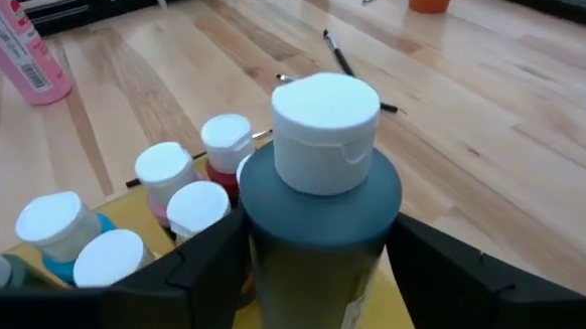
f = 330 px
- Estimate the distance between the camera and the dark bottle at <317, 216>. Reply in plain English.
- Around 0.087 meters.
- Answer this for the image: the spot at <139, 187> closer to the camera than the spot at <203, 50>? Answer yes or no.
- yes
- Which is nearer to us in this shot, the spot at <341, 77> or the spot at <155, 279>? Reply in plain English.
- Looks like the spot at <155, 279>.
- What's the z-distance of the spot at <44, 19> from the camera? Reply in plain English.
- It's 0.487 meters away.
